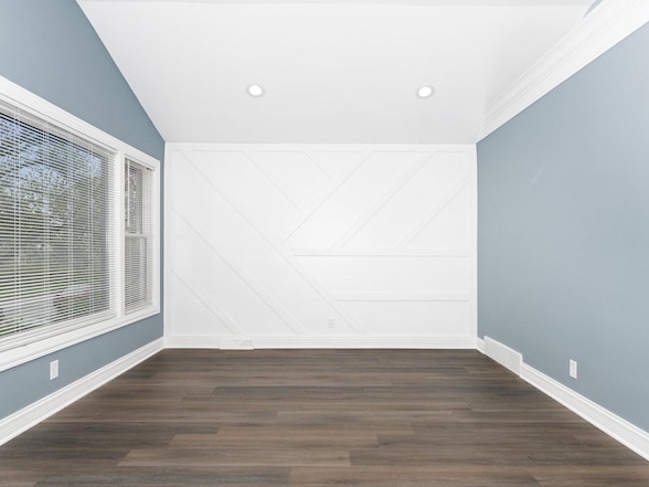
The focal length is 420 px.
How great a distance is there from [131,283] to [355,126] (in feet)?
9.39

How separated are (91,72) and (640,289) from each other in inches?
162

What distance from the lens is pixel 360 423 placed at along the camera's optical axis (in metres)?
2.75

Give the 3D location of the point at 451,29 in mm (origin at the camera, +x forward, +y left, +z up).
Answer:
(3381, -1025, 1726)

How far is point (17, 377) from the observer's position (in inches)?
99.5

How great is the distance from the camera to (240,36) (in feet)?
11.3

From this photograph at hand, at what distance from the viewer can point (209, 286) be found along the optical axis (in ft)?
15.9

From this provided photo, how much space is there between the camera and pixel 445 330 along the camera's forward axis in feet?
16.1

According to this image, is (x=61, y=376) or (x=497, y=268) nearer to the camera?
(x=61, y=376)

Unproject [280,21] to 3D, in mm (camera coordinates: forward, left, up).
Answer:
(3306, 349, 1767)

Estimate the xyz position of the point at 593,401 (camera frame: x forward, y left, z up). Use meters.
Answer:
(2.80, -1.76, -1.04)

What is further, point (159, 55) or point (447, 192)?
point (447, 192)

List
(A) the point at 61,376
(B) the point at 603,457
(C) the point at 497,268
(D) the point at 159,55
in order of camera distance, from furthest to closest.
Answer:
(C) the point at 497,268, (D) the point at 159,55, (A) the point at 61,376, (B) the point at 603,457

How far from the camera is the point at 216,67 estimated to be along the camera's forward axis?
3.75m

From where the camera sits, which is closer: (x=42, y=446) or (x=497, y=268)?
(x=42, y=446)

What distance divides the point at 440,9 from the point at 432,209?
2.20 meters

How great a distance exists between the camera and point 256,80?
3924 millimetres

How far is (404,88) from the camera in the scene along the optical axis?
404 cm

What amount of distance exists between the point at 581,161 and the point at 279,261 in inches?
122

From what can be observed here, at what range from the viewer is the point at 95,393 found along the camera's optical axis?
3238 millimetres

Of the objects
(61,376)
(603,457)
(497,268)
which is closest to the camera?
(603,457)

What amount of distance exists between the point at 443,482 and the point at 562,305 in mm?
1769

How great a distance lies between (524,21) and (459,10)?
50 cm
